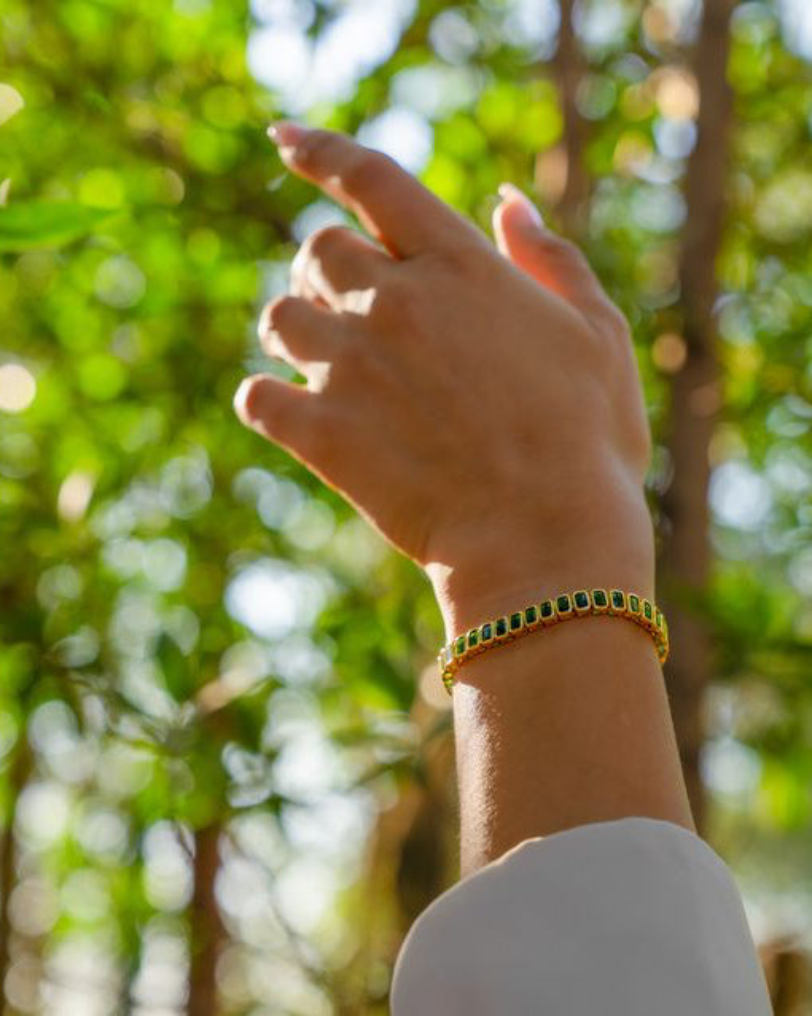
Work out which of the spot at pixel x=572, y=803 and the spot at pixel x=540, y=304 is closer to the camera. the spot at pixel x=572, y=803
How far off is the bracelet at x=551, y=618 from the spot at pixel x=440, y=492 (centimetres)? approximately 6.0 centimeters
Please compute the straight-line distance between the spot at pixel x=481, y=511 and the spot at pixel x=540, y=304. (in centimetres) approximately 7.5 centimeters
If I'm looking through this camera, how far away is the bracelet at x=551, y=618 (centimetres)? approximately 54.7 centimeters
Depth estimate for the spot at pixel x=440, y=492, please. (in centimetres) approximately 58.6 centimeters
